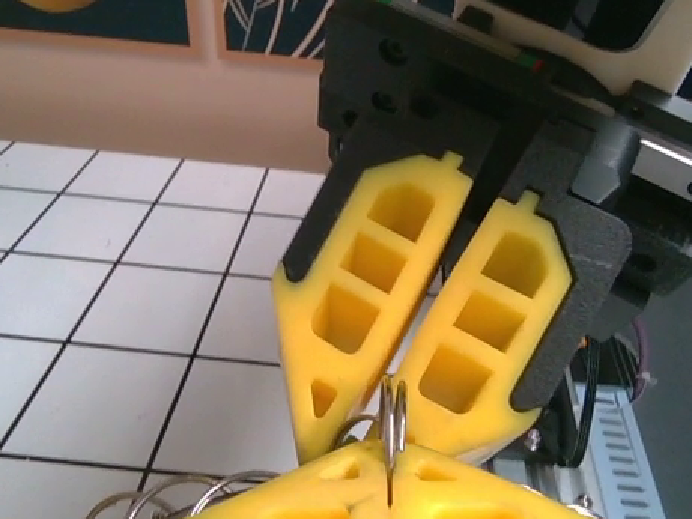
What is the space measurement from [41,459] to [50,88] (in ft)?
1.661

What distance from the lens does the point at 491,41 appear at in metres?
0.130

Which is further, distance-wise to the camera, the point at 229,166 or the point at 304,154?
the point at 304,154

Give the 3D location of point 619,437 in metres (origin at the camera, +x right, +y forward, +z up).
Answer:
(0.200, 0.425, -0.130)

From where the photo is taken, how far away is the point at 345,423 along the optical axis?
10.8cm

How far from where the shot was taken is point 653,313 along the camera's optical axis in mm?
531

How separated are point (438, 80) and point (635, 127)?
4.4 cm

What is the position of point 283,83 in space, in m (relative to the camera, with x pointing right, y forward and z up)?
(-0.073, 0.702, 0.207)

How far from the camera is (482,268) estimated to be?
4.37 inches

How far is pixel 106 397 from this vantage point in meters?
0.434

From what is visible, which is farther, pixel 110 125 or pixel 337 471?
pixel 110 125

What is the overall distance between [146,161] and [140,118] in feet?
0.274

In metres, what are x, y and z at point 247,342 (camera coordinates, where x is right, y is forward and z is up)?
(-0.079, 0.483, -0.066)

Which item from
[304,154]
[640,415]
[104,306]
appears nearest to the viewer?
[640,415]

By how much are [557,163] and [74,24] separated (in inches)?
28.30

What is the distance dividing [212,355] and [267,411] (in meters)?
0.070

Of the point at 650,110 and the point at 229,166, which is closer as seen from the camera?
the point at 650,110

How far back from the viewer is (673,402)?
1.484ft

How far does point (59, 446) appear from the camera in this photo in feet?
1.319

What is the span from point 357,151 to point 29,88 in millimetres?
753

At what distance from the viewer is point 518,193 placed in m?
0.113

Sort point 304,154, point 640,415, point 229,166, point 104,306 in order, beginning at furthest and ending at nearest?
point 304,154 > point 229,166 > point 104,306 > point 640,415

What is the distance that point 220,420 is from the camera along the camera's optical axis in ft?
1.389
